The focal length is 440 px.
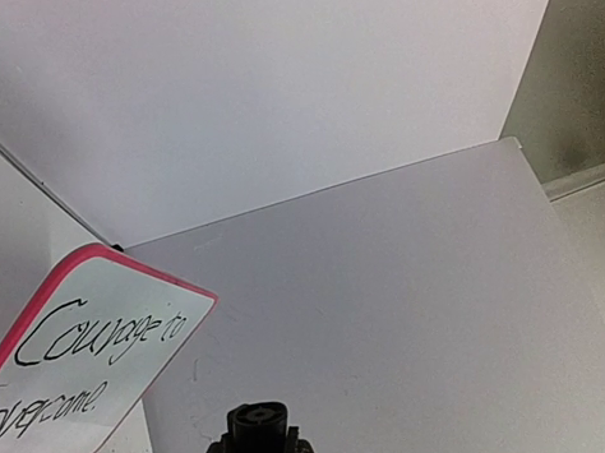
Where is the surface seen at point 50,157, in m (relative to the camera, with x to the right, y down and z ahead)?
(-0.395, -0.111, 0.599)

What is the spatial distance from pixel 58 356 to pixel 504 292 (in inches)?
32.61

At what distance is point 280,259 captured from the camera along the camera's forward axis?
2.961ft

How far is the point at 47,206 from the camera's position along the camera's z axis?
0.614 meters

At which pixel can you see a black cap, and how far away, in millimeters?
[255, 421], 84 millimeters

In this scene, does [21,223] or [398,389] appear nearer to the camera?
[21,223]

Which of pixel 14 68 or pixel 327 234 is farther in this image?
pixel 327 234

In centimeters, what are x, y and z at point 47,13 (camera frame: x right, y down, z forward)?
(-28.4, -24.7, 39.5)

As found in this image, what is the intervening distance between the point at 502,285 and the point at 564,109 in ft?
2.165

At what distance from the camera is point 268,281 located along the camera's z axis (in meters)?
0.884

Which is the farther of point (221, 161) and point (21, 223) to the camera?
point (221, 161)

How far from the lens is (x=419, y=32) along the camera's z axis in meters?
0.616

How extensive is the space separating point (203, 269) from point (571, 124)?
119.9 cm

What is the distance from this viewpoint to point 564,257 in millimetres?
848

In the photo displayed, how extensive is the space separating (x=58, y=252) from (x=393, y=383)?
63.7 cm

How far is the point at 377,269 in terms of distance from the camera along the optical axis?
87.8 cm

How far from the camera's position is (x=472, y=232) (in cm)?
89.2

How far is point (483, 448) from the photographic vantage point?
2.304 ft
